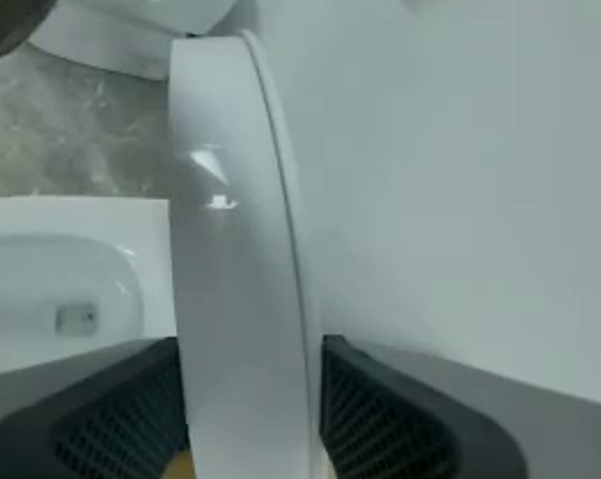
Prompt: Estimate the distance that separates point [416, 163] and point [397, 402]. Give it in inches.
Response: 26.1 in.

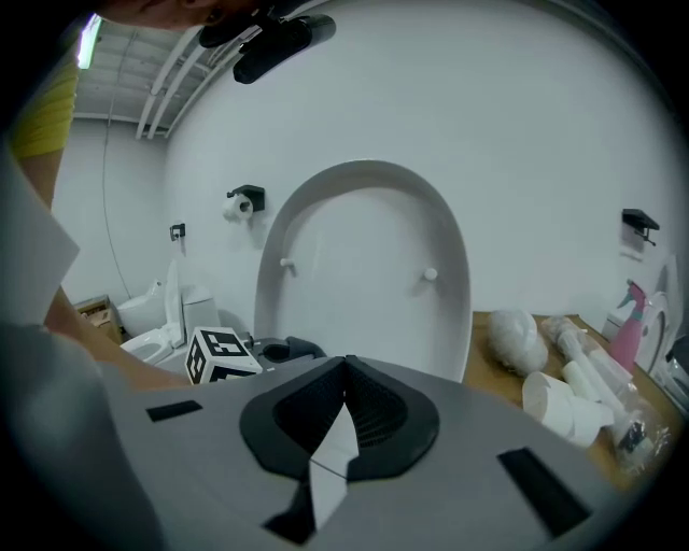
Prompt: Estimate the distance that separates point [445, 172] and the lid at pixel [367, 269]. Give it in inches.
Response: 15.9 in.

